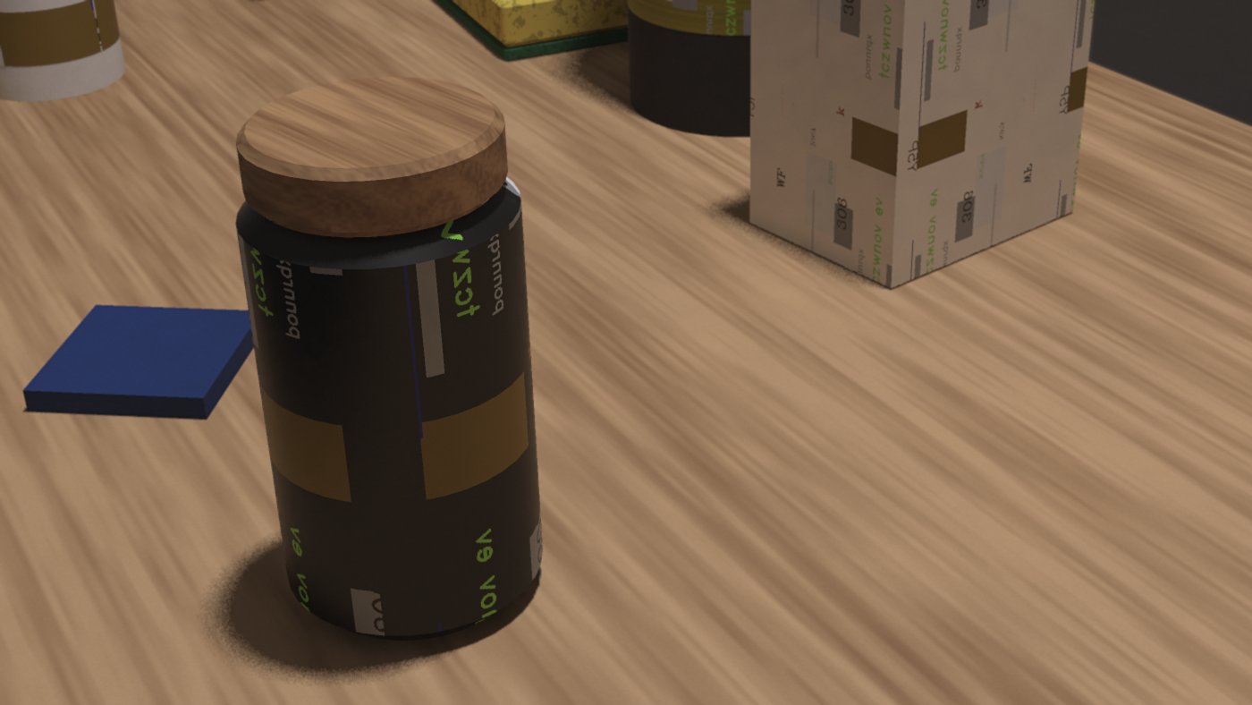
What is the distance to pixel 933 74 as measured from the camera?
530 millimetres

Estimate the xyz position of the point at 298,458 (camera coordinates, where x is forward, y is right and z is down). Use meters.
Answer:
(0.384, -0.071, 0.023)

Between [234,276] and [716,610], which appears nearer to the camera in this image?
[716,610]

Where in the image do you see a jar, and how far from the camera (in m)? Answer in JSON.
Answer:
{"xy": [393, 352], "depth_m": 0.364}

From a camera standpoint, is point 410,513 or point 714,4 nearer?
point 410,513

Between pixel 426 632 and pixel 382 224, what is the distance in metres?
0.10

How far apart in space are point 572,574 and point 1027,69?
237 millimetres

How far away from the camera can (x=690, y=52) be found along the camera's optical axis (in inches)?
25.96

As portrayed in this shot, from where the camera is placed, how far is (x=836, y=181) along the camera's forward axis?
559mm

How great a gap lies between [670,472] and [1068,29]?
0.687 feet

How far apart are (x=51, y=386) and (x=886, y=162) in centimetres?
25.3

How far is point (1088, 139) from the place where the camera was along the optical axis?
2.161 ft

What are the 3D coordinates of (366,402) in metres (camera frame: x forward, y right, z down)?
(0.369, -0.054, 0.010)

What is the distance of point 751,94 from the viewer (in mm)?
578

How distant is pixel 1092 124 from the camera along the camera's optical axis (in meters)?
0.67

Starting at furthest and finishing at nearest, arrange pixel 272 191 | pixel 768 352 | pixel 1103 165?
1. pixel 1103 165
2. pixel 768 352
3. pixel 272 191

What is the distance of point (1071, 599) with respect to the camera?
413 millimetres

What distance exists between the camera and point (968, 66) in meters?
0.54
